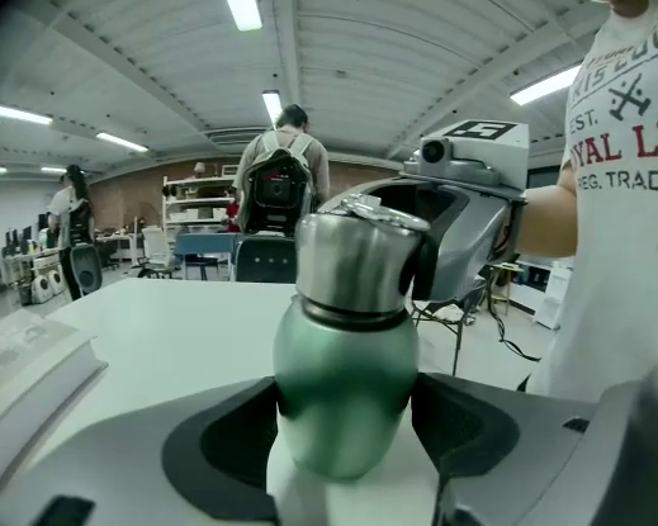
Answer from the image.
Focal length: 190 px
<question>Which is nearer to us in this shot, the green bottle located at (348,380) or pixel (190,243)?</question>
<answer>The green bottle located at (348,380).</answer>
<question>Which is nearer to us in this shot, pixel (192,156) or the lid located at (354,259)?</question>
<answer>The lid located at (354,259).</answer>
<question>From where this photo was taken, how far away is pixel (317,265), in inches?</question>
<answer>2.3 inches.</answer>
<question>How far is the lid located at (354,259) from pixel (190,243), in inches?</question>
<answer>108.9 inches.</answer>
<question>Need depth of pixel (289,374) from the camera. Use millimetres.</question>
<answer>62 millimetres.</answer>
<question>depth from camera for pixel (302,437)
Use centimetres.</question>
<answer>6.5 centimetres.</answer>
